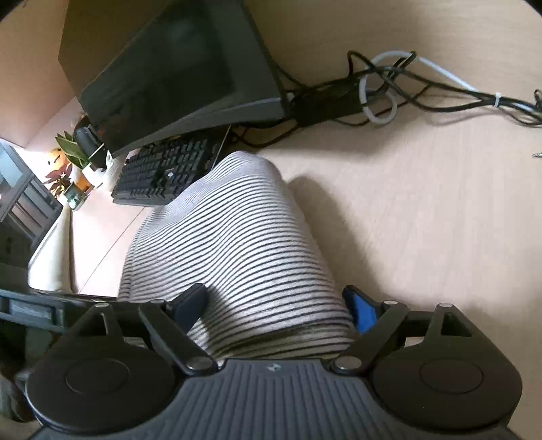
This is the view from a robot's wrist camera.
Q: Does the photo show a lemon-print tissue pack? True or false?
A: False
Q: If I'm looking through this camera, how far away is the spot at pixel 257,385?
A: ~5.1 cm
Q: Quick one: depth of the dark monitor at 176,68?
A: ~22.9 cm
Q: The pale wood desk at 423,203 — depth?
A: ~18.6 cm
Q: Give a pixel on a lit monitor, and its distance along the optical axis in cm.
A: Not visible
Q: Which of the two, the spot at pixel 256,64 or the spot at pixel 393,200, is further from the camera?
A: The spot at pixel 393,200
